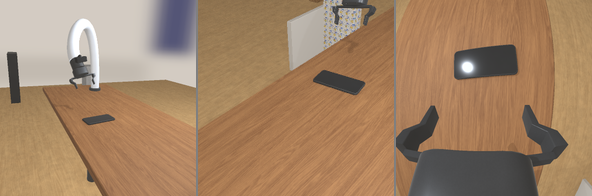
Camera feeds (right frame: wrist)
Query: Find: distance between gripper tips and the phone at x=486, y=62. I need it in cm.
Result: 17.2 cm from the fingertips.
